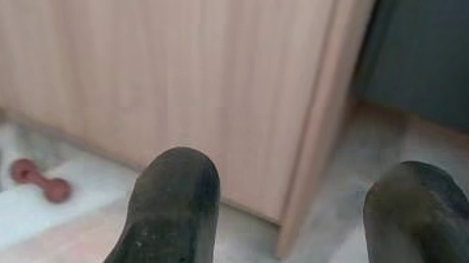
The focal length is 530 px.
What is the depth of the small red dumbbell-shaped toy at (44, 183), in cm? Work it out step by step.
True span: about 10.3 cm
Opposite edges: (12, 165), (68, 197)
Span in pixels = sqrt((68 - 12)^2 + (197 - 165)^2) = 64 px
Depth = focal length * true span / span in pixels = 530 * 10.3 / 64 = 85.3 cm
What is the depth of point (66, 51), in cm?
67.3
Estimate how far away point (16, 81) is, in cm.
76.1
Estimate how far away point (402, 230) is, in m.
0.08
